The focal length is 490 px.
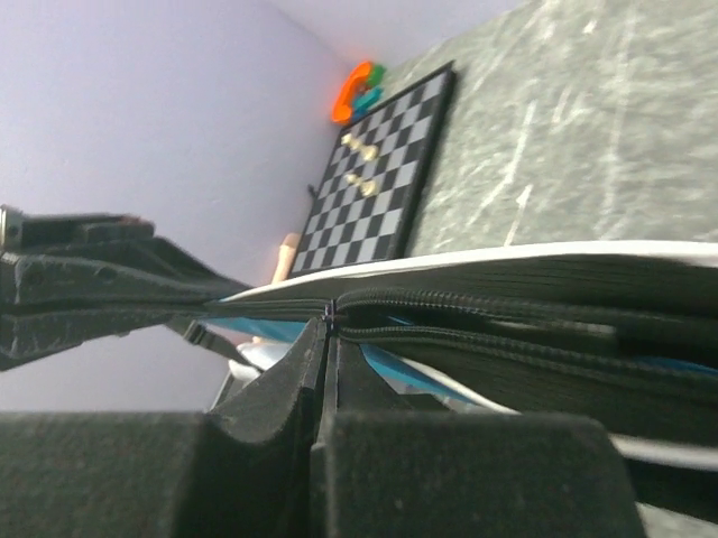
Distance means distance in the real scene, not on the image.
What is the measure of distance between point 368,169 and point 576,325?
67.3 centimetres

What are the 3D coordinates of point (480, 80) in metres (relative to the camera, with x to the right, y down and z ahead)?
(0.158, -0.246, 0.632)

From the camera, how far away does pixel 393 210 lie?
2.109 ft

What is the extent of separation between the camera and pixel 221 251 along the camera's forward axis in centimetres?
88.6

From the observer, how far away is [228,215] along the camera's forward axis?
88.6 centimetres

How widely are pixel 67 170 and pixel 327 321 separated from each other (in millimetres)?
786

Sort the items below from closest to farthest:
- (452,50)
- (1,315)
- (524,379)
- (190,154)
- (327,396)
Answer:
1. (327,396)
2. (524,379)
3. (1,315)
4. (452,50)
5. (190,154)

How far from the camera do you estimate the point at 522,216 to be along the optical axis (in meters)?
0.472

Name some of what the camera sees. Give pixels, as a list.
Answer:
- zipper slider (328,311)

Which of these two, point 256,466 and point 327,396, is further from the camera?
point 327,396

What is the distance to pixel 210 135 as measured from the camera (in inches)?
33.77

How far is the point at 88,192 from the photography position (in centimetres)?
77.6

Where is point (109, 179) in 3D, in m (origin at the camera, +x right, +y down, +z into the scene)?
(-0.410, -0.146, 0.787)

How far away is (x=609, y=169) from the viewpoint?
41.0 centimetres

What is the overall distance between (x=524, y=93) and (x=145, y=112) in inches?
23.85

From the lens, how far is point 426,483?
3.0 cm

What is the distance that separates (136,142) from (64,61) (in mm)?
155

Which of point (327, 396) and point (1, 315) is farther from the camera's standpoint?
point (1, 315)
